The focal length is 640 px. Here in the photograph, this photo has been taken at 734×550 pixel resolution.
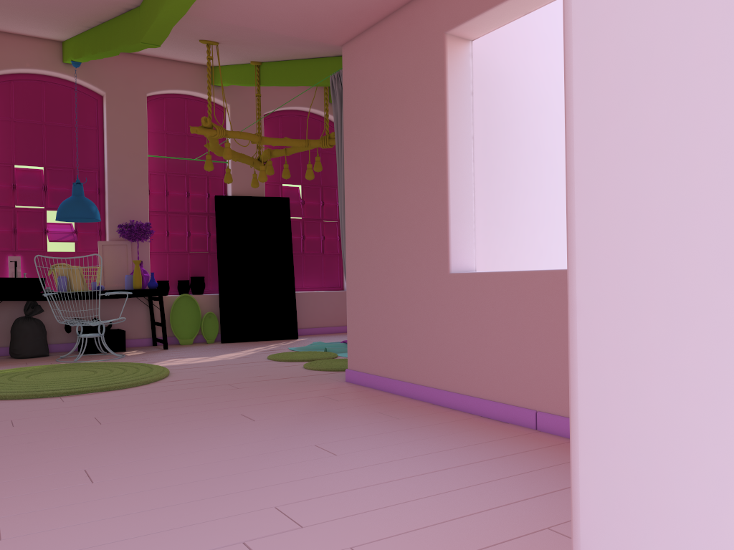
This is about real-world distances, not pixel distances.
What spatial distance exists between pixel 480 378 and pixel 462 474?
1278 mm

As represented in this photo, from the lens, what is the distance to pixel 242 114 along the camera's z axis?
9783 mm

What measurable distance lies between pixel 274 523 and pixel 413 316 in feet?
8.38

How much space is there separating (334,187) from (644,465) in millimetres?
10431

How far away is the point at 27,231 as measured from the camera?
27.6 ft

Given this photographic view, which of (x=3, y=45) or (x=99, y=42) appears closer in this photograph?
(x=99, y=42)

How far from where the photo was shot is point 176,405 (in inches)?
181

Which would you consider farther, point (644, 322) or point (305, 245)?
point (305, 245)

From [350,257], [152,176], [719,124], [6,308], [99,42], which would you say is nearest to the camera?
[719,124]

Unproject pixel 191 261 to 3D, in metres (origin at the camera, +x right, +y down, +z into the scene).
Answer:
(-2.65, -0.32, 9.57)

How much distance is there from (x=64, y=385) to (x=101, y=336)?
245 cm

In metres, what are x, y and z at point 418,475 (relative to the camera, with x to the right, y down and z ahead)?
(0.24, 0.88, 2.88)

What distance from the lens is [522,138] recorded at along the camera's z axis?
190 inches

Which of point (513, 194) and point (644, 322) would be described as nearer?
point (644, 322)

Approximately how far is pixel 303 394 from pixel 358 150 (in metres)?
2.07

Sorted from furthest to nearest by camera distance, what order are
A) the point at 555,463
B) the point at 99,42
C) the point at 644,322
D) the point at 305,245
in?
the point at 305,245 → the point at 99,42 → the point at 555,463 → the point at 644,322

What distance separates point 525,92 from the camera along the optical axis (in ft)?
15.9

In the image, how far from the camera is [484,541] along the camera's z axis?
2142 millimetres

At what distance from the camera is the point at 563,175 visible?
5.06 m

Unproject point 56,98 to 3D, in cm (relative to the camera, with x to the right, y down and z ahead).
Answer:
(-421, -249, 861)

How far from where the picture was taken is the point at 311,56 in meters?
6.64

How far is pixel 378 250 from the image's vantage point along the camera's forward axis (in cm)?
510

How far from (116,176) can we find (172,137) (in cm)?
110
